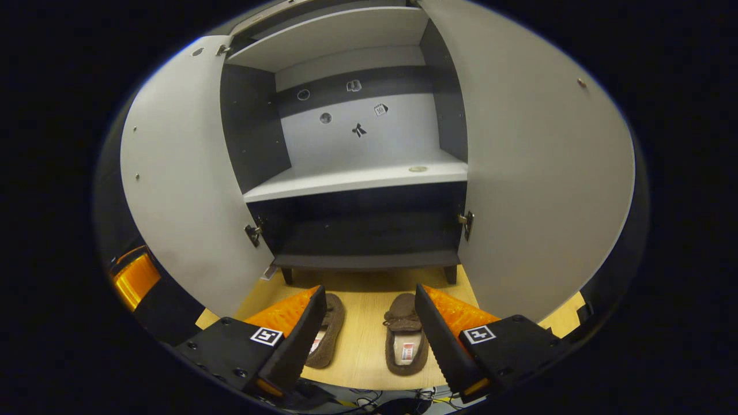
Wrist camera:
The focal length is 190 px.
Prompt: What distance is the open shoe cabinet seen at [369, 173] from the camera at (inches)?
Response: 12.7 in or so.

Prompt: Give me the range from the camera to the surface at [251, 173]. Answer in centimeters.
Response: That's 37.8 cm.

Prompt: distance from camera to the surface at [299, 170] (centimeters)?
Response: Roughly 47.0 cm.

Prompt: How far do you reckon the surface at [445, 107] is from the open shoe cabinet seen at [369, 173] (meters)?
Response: About 0.272 m.

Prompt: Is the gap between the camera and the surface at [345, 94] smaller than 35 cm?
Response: No

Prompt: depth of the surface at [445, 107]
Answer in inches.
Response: Depth: 13.6 in.

